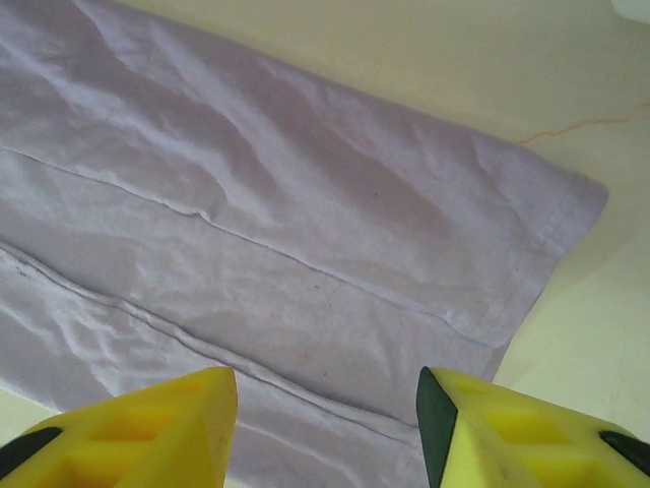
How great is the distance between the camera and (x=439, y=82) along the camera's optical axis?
219mm

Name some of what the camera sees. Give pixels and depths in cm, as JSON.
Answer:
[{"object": "hem", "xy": [548, 239], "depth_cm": 22.7}]

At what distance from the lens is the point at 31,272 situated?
257 millimetres

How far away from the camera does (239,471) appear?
274 millimetres

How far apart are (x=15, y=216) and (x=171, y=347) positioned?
129mm

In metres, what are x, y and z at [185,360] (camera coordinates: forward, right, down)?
(0.261, -0.090, 0.076)

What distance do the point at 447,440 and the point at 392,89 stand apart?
0.192 meters

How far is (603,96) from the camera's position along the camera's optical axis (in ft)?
0.701

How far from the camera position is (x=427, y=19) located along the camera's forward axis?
0.700ft

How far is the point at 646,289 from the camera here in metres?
0.231

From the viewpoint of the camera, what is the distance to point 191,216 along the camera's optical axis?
24.3 cm

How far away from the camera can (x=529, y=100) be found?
217 mm

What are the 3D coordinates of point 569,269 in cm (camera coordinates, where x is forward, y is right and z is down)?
(23.2, 14.4, 1.5)

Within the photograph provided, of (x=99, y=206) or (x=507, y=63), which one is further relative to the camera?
(x=99, y=206)

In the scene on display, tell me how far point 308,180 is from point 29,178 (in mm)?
174
